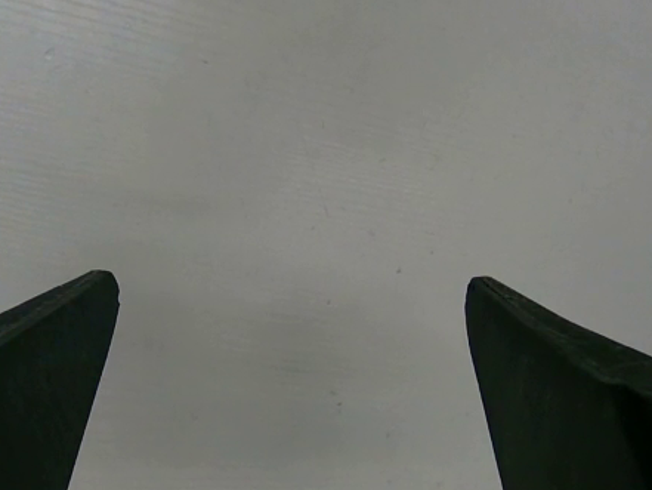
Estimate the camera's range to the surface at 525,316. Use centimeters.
11.3 centimeters
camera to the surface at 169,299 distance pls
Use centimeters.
25.3 centimeters
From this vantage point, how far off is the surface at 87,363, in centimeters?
13.1 centimeters
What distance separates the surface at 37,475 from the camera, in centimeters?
10.8 centimeters
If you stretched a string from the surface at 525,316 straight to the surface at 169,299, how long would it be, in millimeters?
176 millimeters
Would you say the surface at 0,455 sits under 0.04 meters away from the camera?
no
